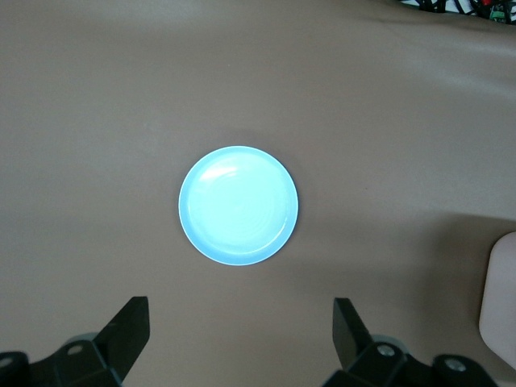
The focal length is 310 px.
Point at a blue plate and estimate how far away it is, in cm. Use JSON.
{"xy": [238, 205], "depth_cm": 49.9}
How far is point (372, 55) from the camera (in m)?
0.494
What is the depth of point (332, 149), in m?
0.498
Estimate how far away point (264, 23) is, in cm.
49.7
